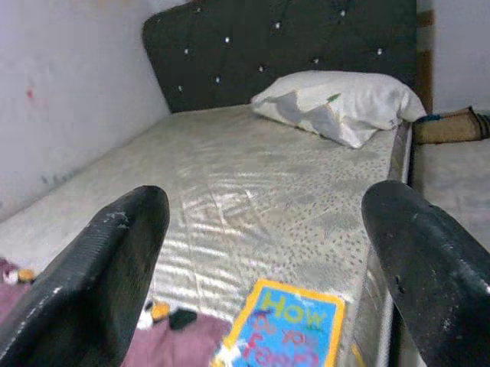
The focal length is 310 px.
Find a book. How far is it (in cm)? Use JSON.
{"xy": [287, 325], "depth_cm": 44.9}
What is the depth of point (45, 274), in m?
0.059
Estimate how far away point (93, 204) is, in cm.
101.9
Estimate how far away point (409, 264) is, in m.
0.075
